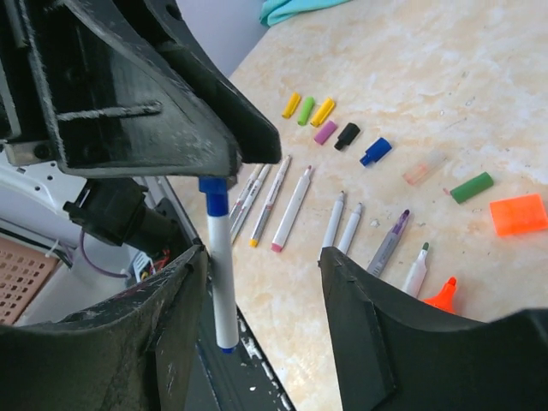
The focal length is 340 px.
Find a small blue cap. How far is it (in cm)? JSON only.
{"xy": [381, 145], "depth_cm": 34.3}
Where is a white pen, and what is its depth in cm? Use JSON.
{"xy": [292, 210], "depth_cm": 38.3}
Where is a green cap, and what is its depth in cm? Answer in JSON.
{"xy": [480, 183], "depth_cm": 26.5}
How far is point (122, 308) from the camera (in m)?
0.08
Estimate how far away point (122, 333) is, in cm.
6.4
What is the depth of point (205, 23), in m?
0.70
